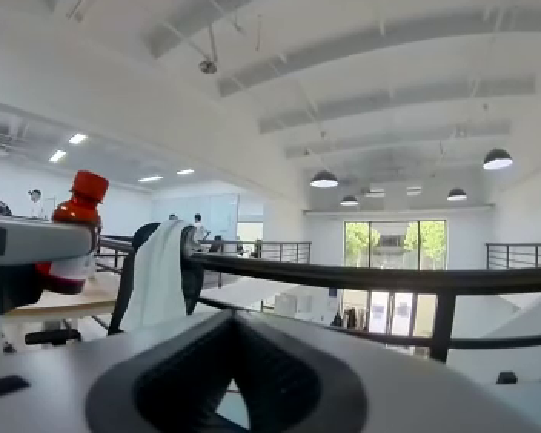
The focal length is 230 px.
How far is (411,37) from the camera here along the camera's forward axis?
249.5cm

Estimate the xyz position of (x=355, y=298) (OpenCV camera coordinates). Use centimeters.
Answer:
(291.3, 279.4, 760.6)

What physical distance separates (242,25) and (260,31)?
0.295 metres

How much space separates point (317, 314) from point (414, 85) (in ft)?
23.313

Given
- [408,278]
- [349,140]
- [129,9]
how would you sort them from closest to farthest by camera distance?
[408,278], [129,9], [349,140]

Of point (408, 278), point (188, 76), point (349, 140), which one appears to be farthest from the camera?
point (349, 140)

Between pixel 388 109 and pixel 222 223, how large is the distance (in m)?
4.665

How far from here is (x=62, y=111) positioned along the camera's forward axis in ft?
6.309

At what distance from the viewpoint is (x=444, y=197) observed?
597.4 cm

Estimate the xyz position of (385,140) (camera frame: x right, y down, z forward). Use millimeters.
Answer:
(2822, -1814, 5277)

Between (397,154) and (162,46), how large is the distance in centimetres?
601.4

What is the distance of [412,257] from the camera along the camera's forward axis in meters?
6.340

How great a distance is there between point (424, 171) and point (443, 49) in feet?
13.463

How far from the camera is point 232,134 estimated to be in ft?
14.835

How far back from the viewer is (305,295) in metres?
7.783

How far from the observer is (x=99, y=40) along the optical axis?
2.066m

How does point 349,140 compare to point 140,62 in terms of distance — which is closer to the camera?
point 140,62

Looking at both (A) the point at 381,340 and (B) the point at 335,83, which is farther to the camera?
(B) the point at 335,83

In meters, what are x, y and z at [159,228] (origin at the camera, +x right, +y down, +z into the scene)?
(-0.504, 0.057, 0.984)

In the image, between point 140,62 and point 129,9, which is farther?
point 140,62

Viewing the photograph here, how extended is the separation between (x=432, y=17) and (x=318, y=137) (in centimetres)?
363.7

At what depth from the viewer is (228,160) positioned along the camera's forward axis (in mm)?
4424

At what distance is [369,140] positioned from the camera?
5.435m
